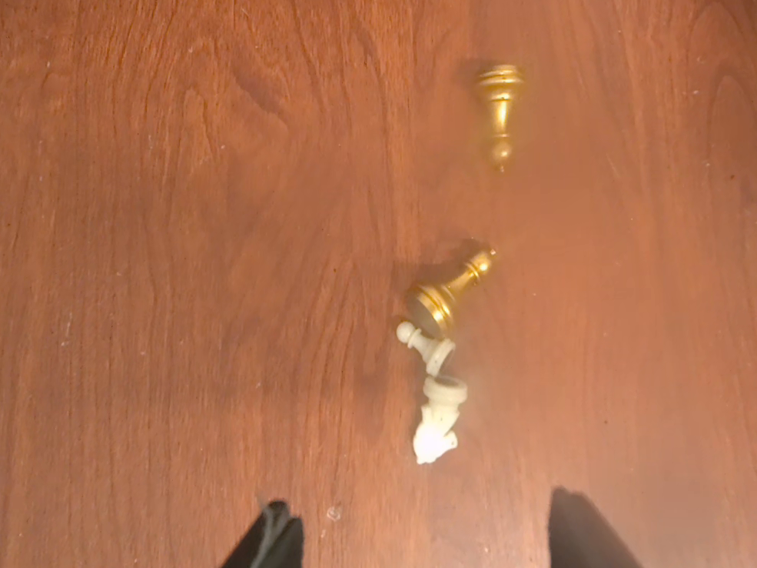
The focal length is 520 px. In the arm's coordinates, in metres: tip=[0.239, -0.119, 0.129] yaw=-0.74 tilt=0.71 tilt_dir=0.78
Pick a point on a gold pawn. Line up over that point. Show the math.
Gold pawn: at (429, 299)
Going straight down, the gripper lands at: (422, 421)
Error right in the picture ≈ 0.002 m
Error up in the picture ≈ 0.044 m
Picture right, in the arm's axes = (cos(yaw), sin(yaw)) = (cos(-0.74), sin(-0.74)) = (0.738, -0.674)
Picture up, in the arm's axes = (-sin(yaw), cos(yaw)) = (0.674, 0.738)
Move = error right · picture right + error up · picture up = 0.002 · (0.738, -0.674) + 0.044 · (0.674, 0.738) = (0.031, 0.031) m
New position = tip + move = (0.239, -0.119) + (0.031, 0.031) = (0.270, -0.088) m
Distance to move = √(0.031² + 0.031²) = 0.044 m
Lined up already (within 0.02 m)? 0.044 ≥ 0.02, so no
